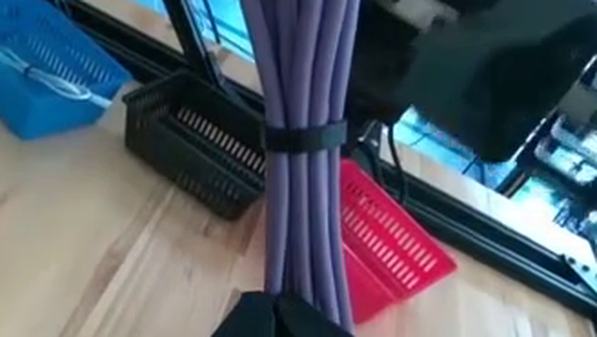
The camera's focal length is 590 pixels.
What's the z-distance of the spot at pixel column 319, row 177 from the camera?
In camera coordinates, the spot at pixel column 319, row 177 has a depth of 11.0 cm.
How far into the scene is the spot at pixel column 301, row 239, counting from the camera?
From the lens, the spot at pixel column 301, row 239 is about 11.0 cm away.
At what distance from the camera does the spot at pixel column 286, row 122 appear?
The z-distance from the camera to the spot at pixel column 286, row 122 is 10.9 cm.
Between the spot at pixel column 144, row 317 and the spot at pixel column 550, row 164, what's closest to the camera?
Between the spot at pixel column 144, row 317 and the spot at pixel column 550, row 164, the lens is nearest to the spot at pixel column 550, row 164.
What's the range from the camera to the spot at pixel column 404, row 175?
The depth of the spot at pixel column 404, row 175 is 72.9 cm.
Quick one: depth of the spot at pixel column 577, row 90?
Measured from the camera, the spot at pixel column 577, row 90 is 20.7 cm away.
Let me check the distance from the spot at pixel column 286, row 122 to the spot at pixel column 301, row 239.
In the real scene, the spot at pixel column 286, row 122 and the spot at pixel column 301, row 239 are separated by 2.2 cm, point to point.
